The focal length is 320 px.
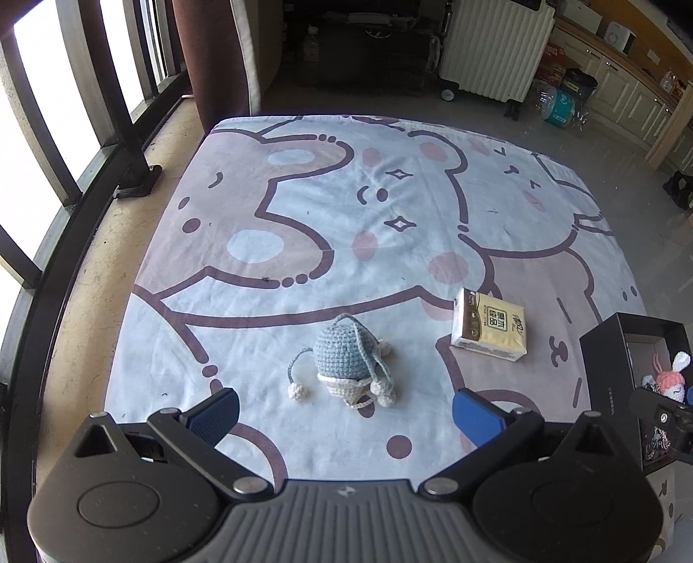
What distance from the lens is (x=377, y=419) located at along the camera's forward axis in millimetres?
263

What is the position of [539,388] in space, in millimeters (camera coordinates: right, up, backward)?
(200, -74, -284)

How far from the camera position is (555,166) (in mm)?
487

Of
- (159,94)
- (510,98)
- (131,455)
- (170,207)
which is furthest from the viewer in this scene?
(510,98)

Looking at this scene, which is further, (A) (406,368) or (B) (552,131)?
(B) (552,131)

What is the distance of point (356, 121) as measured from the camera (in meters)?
0.466

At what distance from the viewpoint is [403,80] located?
847mm

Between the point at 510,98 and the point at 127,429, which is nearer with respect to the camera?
the point at 127,429

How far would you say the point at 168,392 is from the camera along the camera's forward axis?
0.862 ft

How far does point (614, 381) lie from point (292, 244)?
38.1 cm

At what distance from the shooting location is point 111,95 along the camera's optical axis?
296mm

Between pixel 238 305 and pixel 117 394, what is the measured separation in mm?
160

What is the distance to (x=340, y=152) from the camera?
428mm

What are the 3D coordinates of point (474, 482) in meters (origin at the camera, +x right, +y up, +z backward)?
(0.029, -0.037, -0.061)

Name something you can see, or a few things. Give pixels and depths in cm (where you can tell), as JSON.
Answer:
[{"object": "black box", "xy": [607, 373], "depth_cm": 25.9}, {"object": "pink-and-white crocheted bunny", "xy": [669, 381]}, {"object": "printed sheet", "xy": [303, 208], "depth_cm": 36.8}, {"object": "yellow tissue pack", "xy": [490, 326], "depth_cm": 28.1}, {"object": "grey-blue crocheted toy", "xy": [347, 360], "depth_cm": 23.6}]

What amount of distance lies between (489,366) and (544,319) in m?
0.104

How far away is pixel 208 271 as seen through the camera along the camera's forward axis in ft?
1.065

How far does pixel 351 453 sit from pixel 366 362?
3.15 inches
